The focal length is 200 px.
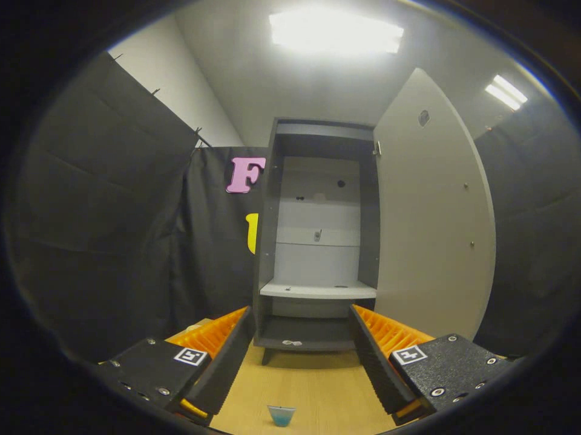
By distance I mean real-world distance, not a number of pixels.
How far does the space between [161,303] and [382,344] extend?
3.468 feet

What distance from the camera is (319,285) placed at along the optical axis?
63.0 cm

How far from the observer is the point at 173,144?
102.8 cm

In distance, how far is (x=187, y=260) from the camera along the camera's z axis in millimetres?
948

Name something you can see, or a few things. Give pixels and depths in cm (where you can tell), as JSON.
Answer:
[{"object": "cabinet", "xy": [316, 241], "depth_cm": 78.3}, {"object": "blue cup", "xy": [281, 415]}]

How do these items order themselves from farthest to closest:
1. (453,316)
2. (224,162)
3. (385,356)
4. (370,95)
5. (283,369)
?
(370,95)
(224,162)
(283,369)
(453,316)
(385,356)

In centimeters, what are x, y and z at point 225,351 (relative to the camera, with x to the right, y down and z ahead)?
(-3.7, 8.1, 7.8)

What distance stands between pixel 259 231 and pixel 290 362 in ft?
1.696

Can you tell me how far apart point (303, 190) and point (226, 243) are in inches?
21.61

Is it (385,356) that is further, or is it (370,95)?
(370,95)

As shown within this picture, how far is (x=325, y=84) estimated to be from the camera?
154.8cm

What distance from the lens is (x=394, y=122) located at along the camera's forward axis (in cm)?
44.5

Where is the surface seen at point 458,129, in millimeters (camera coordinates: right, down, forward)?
(268, -172, 202)

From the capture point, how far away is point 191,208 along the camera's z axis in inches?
41.26

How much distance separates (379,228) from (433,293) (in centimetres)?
33.4

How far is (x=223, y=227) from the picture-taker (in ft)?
3.564

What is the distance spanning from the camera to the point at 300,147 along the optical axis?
0.736 m

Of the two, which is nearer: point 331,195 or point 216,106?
point 331,195
